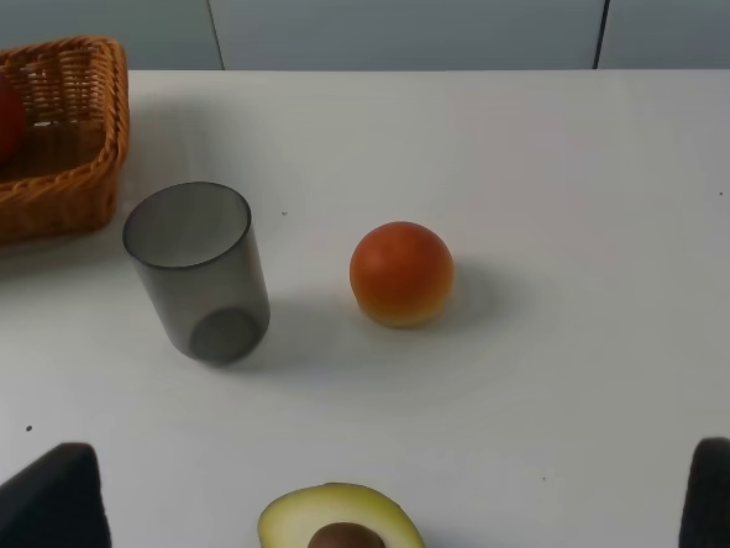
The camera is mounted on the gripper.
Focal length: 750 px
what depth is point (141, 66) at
91 cm

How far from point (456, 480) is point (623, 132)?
32 cm

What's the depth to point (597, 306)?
47 cm

